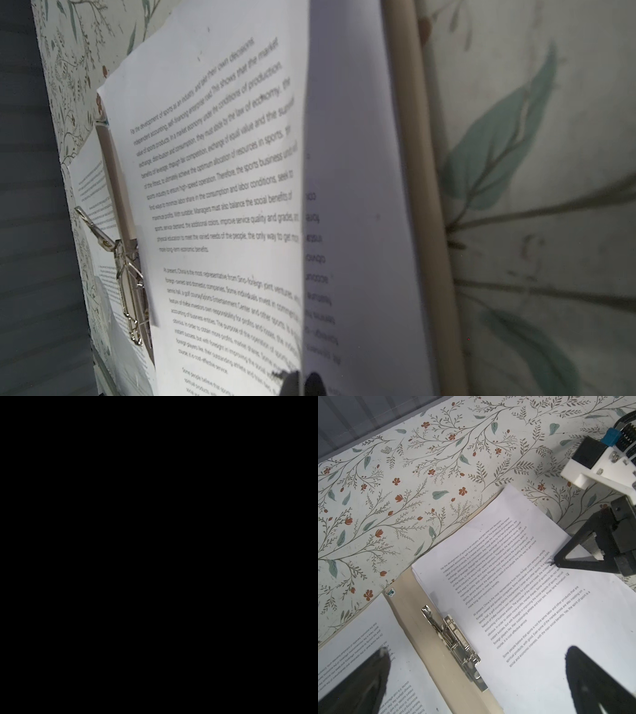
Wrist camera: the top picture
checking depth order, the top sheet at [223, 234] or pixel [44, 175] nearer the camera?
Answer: The top sheet at [223, 234].
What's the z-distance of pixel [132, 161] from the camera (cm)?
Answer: Approx. 22.2 centimeters.
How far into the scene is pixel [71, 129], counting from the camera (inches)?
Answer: Approx. 14.8 inches.
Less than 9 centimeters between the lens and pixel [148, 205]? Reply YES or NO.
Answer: NO.
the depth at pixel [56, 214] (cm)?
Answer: Approx. 52.5 centimeters.
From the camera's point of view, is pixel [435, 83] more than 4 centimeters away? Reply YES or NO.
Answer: YES.
